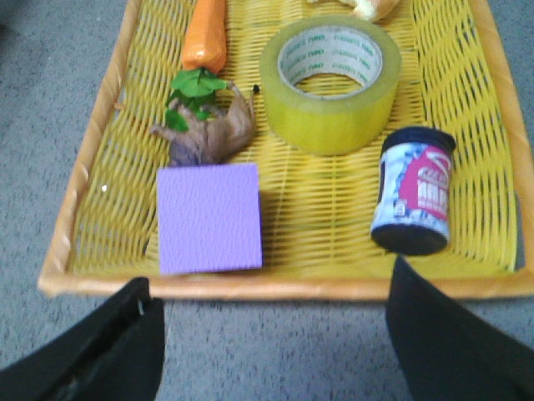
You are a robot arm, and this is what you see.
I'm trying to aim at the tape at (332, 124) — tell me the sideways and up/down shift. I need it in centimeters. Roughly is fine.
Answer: right by 5 cm and up by 1 cm
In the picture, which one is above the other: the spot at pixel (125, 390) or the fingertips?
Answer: the fingertips
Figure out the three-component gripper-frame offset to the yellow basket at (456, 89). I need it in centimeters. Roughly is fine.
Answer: right by 14 cm, up by 3 cm and forward by 23 cm
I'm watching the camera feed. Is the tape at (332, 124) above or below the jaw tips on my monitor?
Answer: above
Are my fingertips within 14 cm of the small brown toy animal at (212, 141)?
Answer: nope
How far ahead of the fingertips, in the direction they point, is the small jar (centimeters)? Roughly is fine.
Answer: 13 cm
